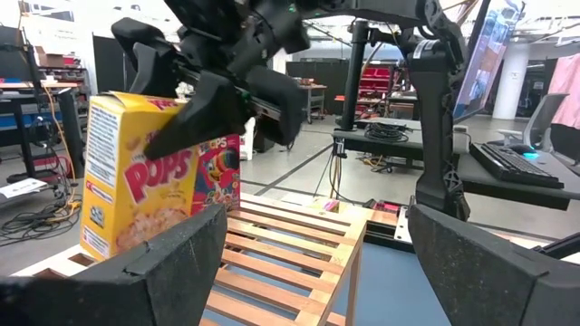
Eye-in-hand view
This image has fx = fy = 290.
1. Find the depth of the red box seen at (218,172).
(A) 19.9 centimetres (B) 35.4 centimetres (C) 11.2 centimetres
B
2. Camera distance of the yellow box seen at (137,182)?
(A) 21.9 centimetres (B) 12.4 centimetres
A
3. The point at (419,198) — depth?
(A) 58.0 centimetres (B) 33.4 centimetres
A
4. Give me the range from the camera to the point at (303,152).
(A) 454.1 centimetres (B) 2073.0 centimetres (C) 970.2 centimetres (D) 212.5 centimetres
A
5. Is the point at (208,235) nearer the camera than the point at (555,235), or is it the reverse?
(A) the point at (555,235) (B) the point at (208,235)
B
